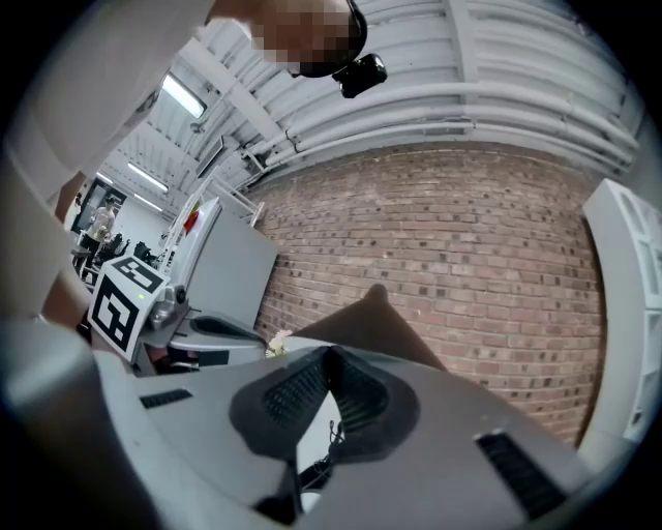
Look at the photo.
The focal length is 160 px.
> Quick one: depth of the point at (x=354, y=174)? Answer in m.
Around 1.070 metres.
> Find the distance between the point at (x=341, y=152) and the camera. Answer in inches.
Around 48.6 inches.
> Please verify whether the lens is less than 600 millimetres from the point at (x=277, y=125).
No.
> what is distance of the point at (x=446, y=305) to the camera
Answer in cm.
Around 58.7 centimetres.
